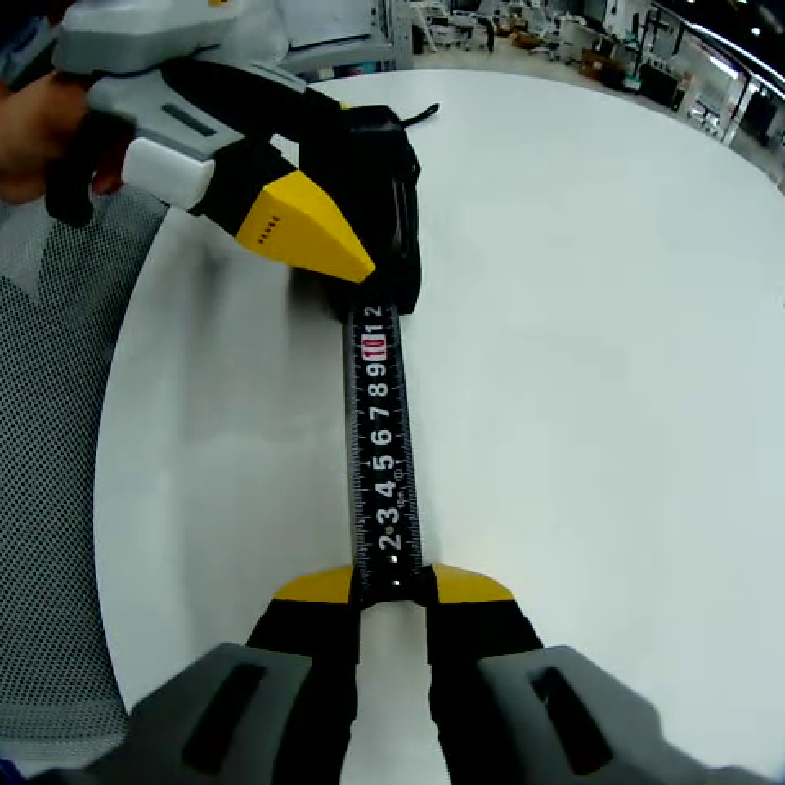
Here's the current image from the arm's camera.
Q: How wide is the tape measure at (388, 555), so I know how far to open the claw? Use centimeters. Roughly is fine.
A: About 2 centimeters.
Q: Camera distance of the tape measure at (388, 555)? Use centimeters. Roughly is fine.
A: Roughly 11 centimeters.
